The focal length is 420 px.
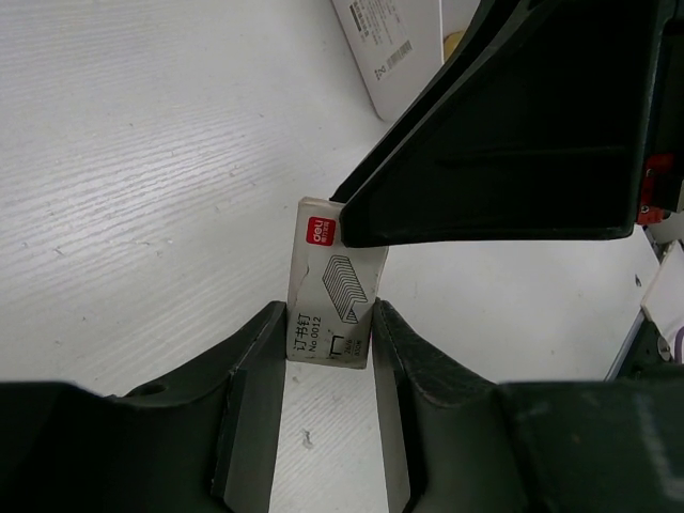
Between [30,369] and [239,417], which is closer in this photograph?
[239,417]

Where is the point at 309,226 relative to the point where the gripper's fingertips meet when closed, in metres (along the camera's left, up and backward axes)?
(0.005, 0.028, 0.019)

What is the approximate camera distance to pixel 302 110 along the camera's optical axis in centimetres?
29.5

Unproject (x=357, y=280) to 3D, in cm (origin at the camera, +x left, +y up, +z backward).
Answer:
(-0.4, -0.6, -13.5)

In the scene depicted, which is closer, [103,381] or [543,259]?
[103,381]

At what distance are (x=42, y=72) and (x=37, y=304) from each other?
0.118 meters

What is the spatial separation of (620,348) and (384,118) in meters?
0.375

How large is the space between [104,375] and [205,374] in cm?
14.6

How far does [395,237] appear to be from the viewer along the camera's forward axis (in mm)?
125

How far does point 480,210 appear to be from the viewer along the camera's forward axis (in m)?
0.121

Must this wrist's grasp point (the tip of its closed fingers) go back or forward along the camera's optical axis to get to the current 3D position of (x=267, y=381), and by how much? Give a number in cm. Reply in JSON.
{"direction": "back", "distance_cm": 4.2}

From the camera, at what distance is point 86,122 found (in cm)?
21.5

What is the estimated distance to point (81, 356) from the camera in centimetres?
19.2

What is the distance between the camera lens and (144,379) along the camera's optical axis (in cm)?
20.4

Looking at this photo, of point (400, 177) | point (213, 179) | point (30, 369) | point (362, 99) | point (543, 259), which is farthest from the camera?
point (543, 259)

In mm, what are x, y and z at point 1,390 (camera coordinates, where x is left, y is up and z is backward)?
(28, -10, -34)

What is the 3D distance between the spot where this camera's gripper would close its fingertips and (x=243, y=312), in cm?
10.4

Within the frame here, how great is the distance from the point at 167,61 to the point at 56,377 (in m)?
0.184

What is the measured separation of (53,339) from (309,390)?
0.439 feet

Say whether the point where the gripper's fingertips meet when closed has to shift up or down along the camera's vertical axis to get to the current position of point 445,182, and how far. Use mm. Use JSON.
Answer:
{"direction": "up", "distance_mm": 39}

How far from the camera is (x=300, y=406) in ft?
0.804

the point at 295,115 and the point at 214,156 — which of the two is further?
the point at 295,115

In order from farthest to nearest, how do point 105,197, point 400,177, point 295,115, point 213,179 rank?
point 295,115 > point 213,179 > point 105,197 > point 400,177

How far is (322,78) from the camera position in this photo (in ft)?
1.022

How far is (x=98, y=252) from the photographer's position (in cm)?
20.5

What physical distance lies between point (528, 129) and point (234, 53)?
22.7 cm

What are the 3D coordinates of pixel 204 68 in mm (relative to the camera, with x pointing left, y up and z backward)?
(88, 121, -260)
